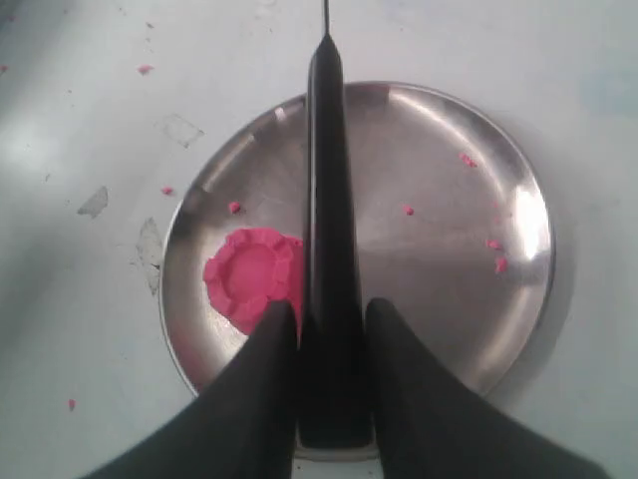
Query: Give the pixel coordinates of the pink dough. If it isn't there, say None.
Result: [252, 274]
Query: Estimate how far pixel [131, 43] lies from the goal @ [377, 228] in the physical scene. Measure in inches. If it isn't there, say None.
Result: None
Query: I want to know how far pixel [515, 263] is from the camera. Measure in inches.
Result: Maybe 11.9 in.
